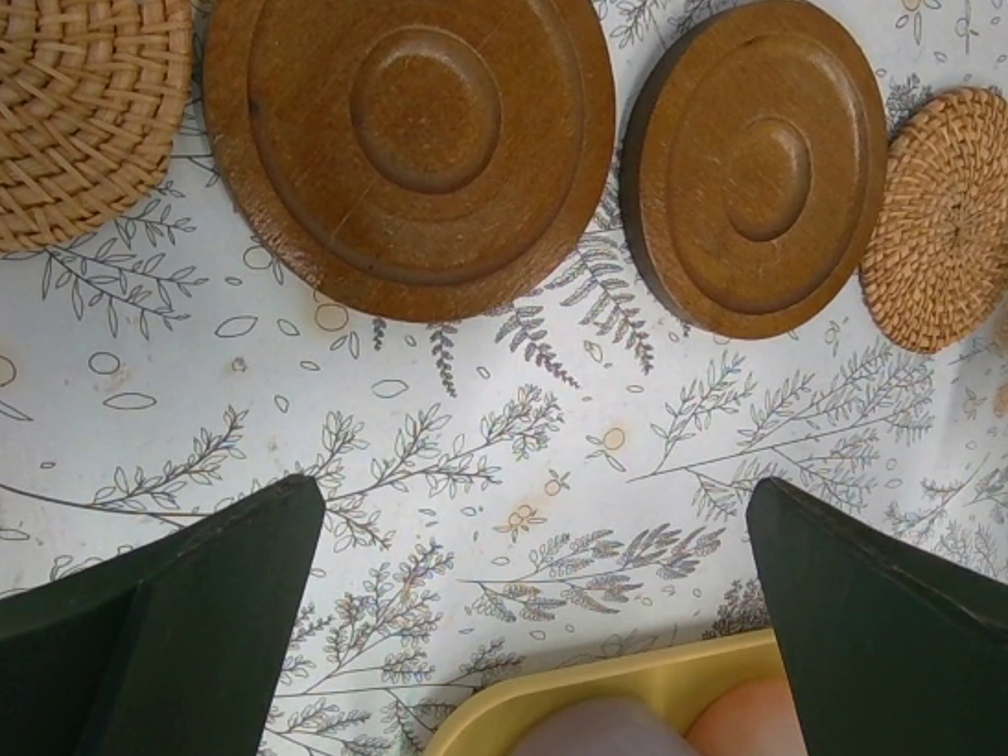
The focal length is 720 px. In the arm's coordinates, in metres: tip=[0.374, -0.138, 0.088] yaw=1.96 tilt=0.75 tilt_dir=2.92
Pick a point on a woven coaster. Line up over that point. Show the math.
Woven coaster: pixel (944, 253)
Spot straight below the gripper: (413, 400)
Error right in the image ≈ 0.227 m
Error up in the image ≈ 0.038 m
Image right, in the arm's axes = (cos(yaw), sin(yaw)) = (cos(1.96), sin(1.96)) = (-0.379, 0.925)
Image up, in the arm's axes = (-sin(yaw), cos(yaw)) = (-0.925, -0.379)
Move = error right · image right + error up · image up = 0.227 · (-0.379, 0.925) + 0.038 · (-0.925, -0.379) = (-0.121, 0.196) m
New position = tip + move = (0.374, -0.138) + (-0.121, 0.196) = (0.253, 0.058) m
Length of the move = √((-0.121)² + 0.196²) = 0.230 m
Lined up to begin with (within 0.02 m)? 0.230 ≥ 0.02, so no
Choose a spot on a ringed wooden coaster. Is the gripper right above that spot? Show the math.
Ringed wooden coaster: pixel (411, 100)
Spot straight below the gripper: (413, 400)
Error right in the image ≈ 0.001 m
Error up in the image ≈ 0.083 m
Image right, in the arm's axes = (cos(yaw), sin(yaw)) = (cos(1.96), sin(1.96)) = (-0.379, 0.925)
Image up, in the arm's axes = (-sin(yaw), cos(yaw)) = (-0.925, -0.379)
Move = error right · image right + error up · image up = 0.001 · (-0.379, 0.925) + 0.083 · (-0.925, -0.379) = (-0.077, -0.031) m
New position = tip + move = (0.374, -0.138) + (-0.077, -0.031) = (0.297, -0.169) m
Length of the move = √((-0.077)² + (-0.031)²) = 0.083 m
Lined up (within 0.02 m)? 0.083 ≥ 0.02, so no
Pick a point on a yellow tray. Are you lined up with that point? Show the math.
Yellow tray: pixel (679, 681)
Spot straight below the gripper: (413, 400)
Error right in the image ≈ 0.105 m
Error up in the image ≈ -0.134 m
Image right, in the arm's axes = (cos(yaw), sin(yaw)) = (cos(1.96), sin(1.96)) = (-0.379, 0.925)
Image up, in the arm's axes = (-sin(yaw), cos(yaw)) = (-0.925, -0.379)
Move = error right · image right + error up · image up = 0.105 · (-0.379, 0.925) + (-0.134) · (-0.925, -0.379) = (0.084, 0.148) m
New position = tip + move = (0.374, -0.138) + (0.084, 0.148) = (0.458, 0.010) m
Length of the move = √(0.084² + 0.148²) = 0.170 m
Lined up (within 0.02 m)? 0.170 ≥ 0.02, so no
